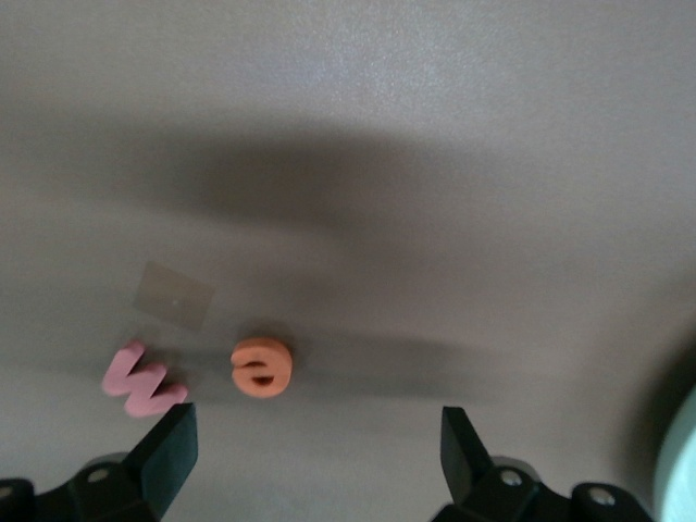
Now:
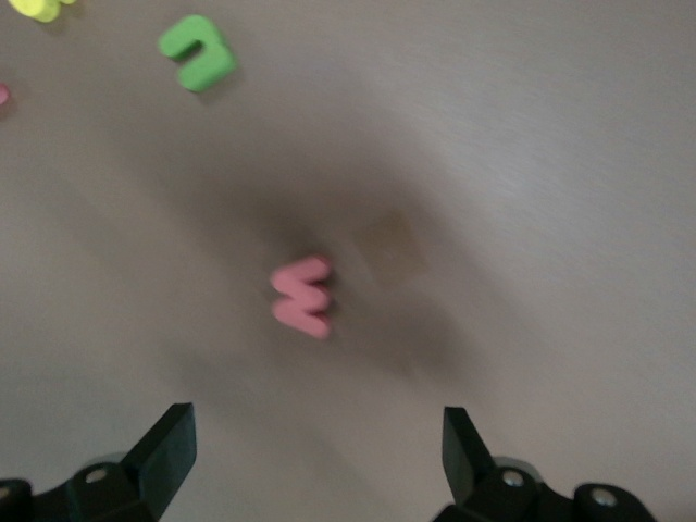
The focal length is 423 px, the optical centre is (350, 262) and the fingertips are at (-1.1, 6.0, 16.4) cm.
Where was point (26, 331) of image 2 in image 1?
out of view
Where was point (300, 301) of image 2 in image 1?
[138, 392]
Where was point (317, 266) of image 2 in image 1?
[124, 357]
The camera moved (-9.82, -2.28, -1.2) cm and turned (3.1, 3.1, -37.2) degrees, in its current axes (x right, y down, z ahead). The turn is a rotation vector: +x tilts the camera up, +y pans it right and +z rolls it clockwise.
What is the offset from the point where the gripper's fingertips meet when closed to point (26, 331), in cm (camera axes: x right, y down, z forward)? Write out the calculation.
In image 1: out of view, so can't triangulate
Depth by eye ≈ 21.8 cm
Right of the camera ≈ -17.0 cm
Down from the camera ≈ 3.6 cm
Offset = (right, down, depth) - fingertips = (-17.0, 3.6, 21.8) - (-1.1, 6.0, 16.4) = (-15.9, -2.4, 5.4) cm
Would closing now pinch that exact spot? no
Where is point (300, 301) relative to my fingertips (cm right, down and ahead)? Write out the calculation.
In image 1: (138, 392)
Lens distortion: small
Corrected for the turn = (138, 392) rotated by (-3.1, -3.1, 37.2) degrees = (63, 251)
Shift in x = 63 - 300 = -237 px
Pixels from centre = 63 - 350 = -287 px
Depth = (focal length * move right - pixels from centre * move ahead) / shift = (423 * (-9.82) - (-287) * (-1.2)) / (-237) = (-4153.86 - 344.4) / (-237) = -4498.26 / (-237) = 19.0 cm
Right of the camera = (x - centre x) * depth / focal length = (300 - 350) * 19.0 / 423 = -2.2 cm
Down from the camera = (y - centre y) * depth / focal length = (301 - 262) * 19.0 / 423 = 1.8 cm
Offset = (right, down, depth) - fingertips = (-2.2, 1.8, 19.0) - (-1.1, 6.0, 16.4) = (-1.1, -4.2, 2.6) cm
Would closing now pinch that exact spot? no
